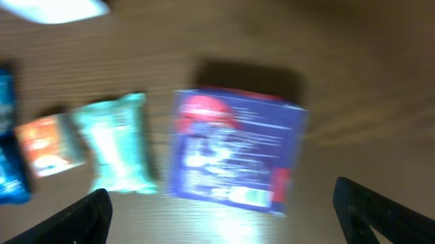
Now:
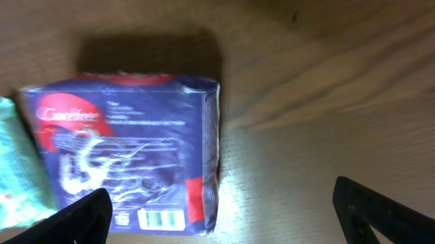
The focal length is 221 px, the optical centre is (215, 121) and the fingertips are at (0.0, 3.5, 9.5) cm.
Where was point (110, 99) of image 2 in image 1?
[242, 105]
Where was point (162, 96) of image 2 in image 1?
[280, 109]
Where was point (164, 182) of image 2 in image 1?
[266, 168]
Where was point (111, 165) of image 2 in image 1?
[235, 148]
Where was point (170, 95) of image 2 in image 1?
[285, 109]
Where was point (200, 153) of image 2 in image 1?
[294, 151]
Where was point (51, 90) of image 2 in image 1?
[200, 93]
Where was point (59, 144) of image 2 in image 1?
[193, 130]
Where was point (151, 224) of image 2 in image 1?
[247, 199]
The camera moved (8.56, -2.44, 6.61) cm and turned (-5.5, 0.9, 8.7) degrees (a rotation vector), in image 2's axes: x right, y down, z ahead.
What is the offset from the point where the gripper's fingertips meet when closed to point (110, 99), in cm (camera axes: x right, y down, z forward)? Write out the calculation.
In image 1: (242, 105)
Lens distortion: small
Without the rotation = (242, 105) rotated by (5.5, -0.9, -8.7) degrees = (234, 80)
Parallax in x = 234 - 110 = 124 px
Pixels from centre = 234 - 215 = 19 px
Depth = (focal length × move right - pixels from centre × move ahead) / parallax = (221 × 8.56 - 19 × 6.61) / 124 = (1891.76 - 125.59) / 124 = 1766.17 / 124 = 14.2 cm
Right of the camera = (x - centre x) × depth / focal length = (110 - 215) × 14.2 / 221 = -6.7 cm
Down from the camera = (y - centre y) × depth / focal length = (99 - 121) × 14.2 / 221 = -1.4 cm
Offset = (right, down, depth) - fingertips = (-6.7, -1.4, 14.2) - (0.0, 3.5, 9.5) = (-6.7, -4.9, 4.7) cm
Between the fingers? no
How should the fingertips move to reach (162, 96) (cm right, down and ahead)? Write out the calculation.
In image 1: (280, 109)
Lens distortion: small
Without the rotation = (280, 109) rotated by (5.5, -0.9, -8.7) degrees = (273, 78)
Parallax in x = 273 - 162 = 111 px
Pixels from centre = 273 - 215 = 58 px
Depth = (focal length × move right - pixels from centre × move ahead) / parallax = (221 × 8.56 - 58 × 6.61) / 111 = (1891.76 - 383.38) / 111 = 1508.38 / 111 = 13.6 cm
Right of the camera = (x - centre x) × depth / focal length = (162 - 215) × 13.6 / 221 = -3.3 cm
Down from the camera = (y - centre y) × depth / focal length = (96 - 121) × 13.6 / 221 = -1.5 cm
Offset = (right, down, depth) - fingertips = (-3.3, -1.5, 13.6) - (0.0, 3.5, 9.5) = (-3.3, -5.0, 4.1) cm
Between the fingers? no
